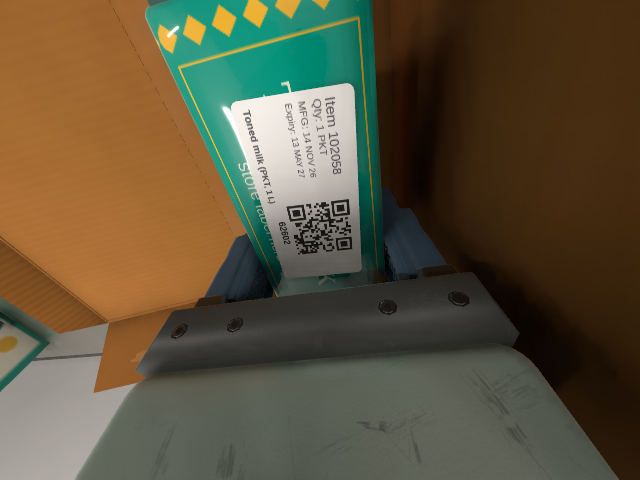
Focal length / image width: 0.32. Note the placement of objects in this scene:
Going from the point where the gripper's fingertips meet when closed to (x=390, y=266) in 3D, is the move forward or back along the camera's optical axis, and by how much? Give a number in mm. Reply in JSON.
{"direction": "back", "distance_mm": 39}

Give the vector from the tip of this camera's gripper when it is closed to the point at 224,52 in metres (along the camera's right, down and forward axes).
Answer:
(-0.029, -0.037, -0.090)

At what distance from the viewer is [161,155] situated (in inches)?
7.56

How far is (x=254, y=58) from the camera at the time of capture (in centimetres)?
6.3

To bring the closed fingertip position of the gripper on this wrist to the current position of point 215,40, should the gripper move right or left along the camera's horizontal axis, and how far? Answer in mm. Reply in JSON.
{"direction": "left", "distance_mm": 31}

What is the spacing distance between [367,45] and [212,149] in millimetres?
58

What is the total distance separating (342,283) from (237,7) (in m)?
0.105

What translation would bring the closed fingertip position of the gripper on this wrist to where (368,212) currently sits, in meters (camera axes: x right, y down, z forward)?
(0.017, 0.004, -0.061)

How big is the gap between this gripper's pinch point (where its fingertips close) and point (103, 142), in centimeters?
19.0

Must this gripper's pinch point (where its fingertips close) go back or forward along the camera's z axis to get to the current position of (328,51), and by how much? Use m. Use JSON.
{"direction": "back", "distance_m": 0.090}

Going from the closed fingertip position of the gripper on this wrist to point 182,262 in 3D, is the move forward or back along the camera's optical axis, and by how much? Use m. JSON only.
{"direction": "forward", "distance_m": 0.103}

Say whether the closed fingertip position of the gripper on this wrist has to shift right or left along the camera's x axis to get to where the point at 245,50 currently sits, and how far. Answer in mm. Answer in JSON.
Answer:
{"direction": "left", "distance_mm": 23}

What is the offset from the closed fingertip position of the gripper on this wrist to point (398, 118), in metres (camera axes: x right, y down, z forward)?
(0.054, -0.071, 0.009)

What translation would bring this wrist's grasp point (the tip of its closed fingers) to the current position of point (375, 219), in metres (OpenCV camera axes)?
(0.021, 0.007, -0.059)

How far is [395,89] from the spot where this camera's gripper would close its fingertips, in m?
0.103

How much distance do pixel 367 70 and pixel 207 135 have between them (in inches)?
2.15

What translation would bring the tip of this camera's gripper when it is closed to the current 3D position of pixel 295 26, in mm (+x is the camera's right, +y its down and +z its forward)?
(-9, -41, -93)

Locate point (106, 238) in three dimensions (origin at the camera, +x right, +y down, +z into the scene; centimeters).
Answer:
(-21.6, -0.2, 22.9)

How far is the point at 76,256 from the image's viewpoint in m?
0.236

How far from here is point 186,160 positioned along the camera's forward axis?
197 mm
